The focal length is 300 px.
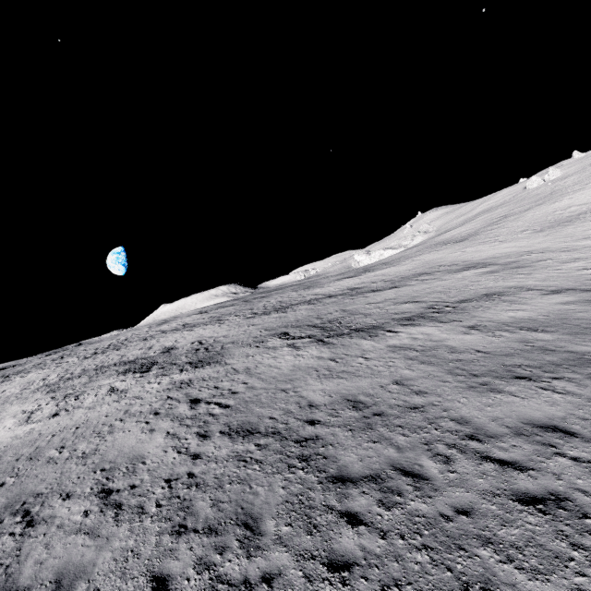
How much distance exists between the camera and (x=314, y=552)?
5.96 metres

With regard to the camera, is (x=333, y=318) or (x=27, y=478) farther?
(x=333, y=318)

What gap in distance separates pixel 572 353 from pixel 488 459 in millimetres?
7735

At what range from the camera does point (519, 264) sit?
93.5 feet

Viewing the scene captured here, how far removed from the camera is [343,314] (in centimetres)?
2636

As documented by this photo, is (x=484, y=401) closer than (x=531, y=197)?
Yes

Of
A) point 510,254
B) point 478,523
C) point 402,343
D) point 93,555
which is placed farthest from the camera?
point 510,254

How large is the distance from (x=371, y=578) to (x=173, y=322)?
60.6 meters

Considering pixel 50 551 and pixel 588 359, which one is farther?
pixel 588 359

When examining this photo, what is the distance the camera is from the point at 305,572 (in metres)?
5.63

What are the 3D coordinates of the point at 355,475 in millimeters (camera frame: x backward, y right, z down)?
(-7746, 1586, 4708)

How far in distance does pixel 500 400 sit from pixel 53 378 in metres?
43.5

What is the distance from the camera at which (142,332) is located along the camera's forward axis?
56.0 m

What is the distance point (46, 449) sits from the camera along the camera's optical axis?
13672 millimetres

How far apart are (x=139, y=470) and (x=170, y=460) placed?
3.31 feet

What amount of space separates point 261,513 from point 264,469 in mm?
1536

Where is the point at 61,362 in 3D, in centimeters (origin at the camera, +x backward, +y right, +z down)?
(-4653, -3686, 1054)

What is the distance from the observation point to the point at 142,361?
28078 millimetres

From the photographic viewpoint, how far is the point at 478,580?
4.93 meters

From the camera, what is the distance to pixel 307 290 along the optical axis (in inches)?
2055

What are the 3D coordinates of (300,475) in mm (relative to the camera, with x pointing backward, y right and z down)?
(-8156, 140, 4957)

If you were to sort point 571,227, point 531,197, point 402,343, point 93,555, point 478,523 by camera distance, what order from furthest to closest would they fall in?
point 531,197 > point 571,227 > point 402,343 > point 93,555 > point 478,523

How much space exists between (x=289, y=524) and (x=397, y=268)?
1725 inches
